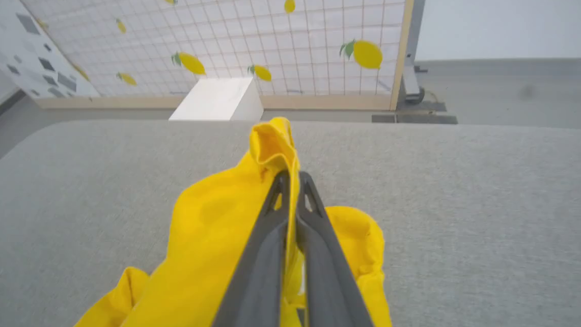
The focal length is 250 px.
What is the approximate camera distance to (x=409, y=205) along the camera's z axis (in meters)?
0.234

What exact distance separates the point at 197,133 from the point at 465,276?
1.126 feet

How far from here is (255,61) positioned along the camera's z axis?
80.4 cm

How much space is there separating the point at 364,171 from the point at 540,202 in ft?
0.500

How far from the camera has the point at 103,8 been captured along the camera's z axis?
0.756m

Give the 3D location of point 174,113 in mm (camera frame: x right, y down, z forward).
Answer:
(-378, -162, 803)

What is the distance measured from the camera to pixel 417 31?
30.72 inches

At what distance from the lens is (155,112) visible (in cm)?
107.8

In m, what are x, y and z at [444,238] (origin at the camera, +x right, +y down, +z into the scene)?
(0.127, 0.062, 0.210)

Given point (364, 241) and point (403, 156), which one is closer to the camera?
point (364, 241)

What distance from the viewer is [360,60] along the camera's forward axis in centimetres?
72.5

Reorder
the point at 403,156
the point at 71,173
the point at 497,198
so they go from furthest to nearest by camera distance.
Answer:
the point at 71,173
the point at 403,156
the point at 497,198

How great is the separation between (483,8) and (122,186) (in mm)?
995

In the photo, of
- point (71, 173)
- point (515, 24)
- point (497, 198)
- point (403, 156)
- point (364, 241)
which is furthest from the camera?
point (515, 24)

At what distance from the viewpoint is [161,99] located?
104.0 centimetres

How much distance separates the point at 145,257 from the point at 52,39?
1174 millimetres

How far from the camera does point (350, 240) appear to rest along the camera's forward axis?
7.86 inches

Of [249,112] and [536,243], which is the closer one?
[536,243]

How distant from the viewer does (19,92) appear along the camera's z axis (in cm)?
145.3

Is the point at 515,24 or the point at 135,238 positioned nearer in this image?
the point at 135,238

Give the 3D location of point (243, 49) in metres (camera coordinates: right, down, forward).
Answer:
(-0.147, -0.361, 0.777)

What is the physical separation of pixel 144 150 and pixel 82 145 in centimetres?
14.1

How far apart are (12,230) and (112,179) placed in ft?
0.449
